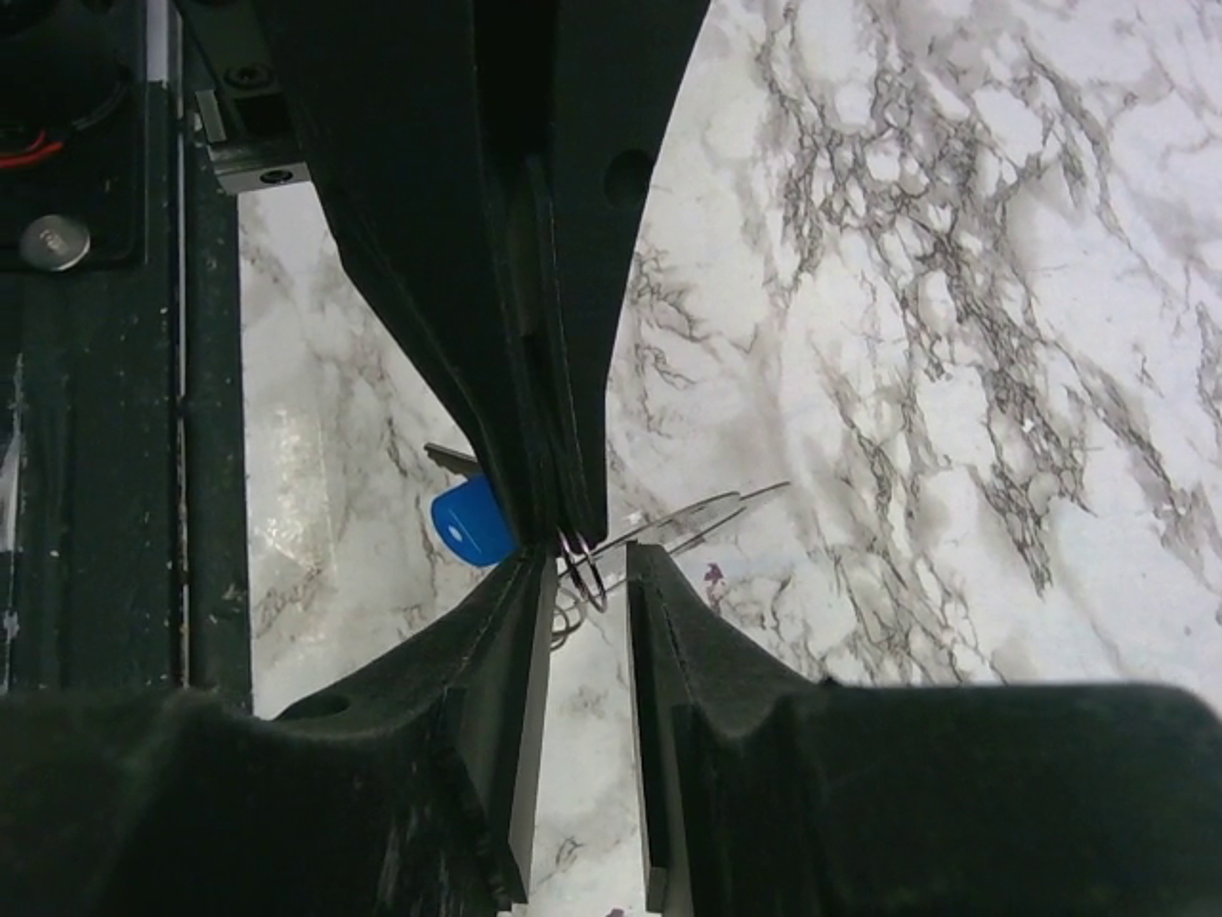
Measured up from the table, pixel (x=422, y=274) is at 0.252 m.
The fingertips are 0.199 m off the table.
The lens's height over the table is 0.347 m.
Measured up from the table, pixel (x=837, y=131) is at 0.000 m.
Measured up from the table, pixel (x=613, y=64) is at 0.274 m.
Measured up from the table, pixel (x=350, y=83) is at 0.279 m.
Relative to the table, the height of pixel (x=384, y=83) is 0.278 m.
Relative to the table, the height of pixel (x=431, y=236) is 0.257 m.
